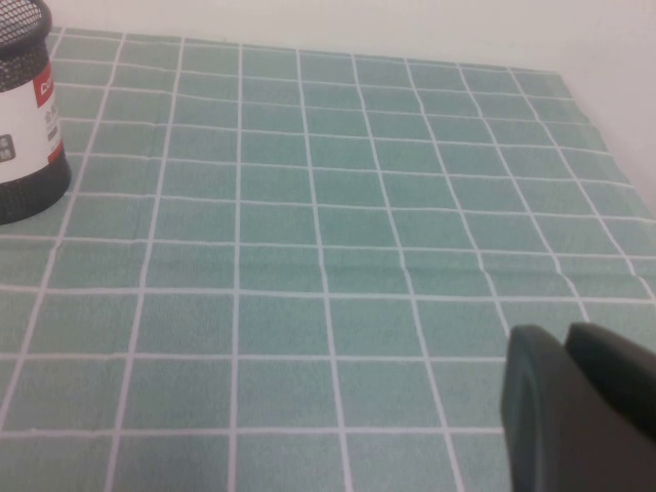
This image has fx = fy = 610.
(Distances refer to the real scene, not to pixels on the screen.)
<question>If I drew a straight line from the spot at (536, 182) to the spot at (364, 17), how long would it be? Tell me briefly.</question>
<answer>Around 0.249 meters.</answer>
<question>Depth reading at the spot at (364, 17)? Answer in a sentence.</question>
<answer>The spot at (364, 17) sits about 0.632 meters away.</answer>
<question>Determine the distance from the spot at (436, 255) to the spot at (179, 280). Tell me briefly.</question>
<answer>Roughly 0.177 meters.</answer>
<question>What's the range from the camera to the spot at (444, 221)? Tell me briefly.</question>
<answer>0.466 meters from the camera.</answer>
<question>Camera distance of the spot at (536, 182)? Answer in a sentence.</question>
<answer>Its depth is about 0.531 meters.</answer>
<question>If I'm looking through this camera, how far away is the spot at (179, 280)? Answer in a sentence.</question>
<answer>Its depth is about 0.379 meters.</answer>
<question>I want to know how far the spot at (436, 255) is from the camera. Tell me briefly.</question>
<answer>0.434 meters from the camera.</answer>
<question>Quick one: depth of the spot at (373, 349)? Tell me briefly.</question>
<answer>Maybe 0.362 meters.</answer>
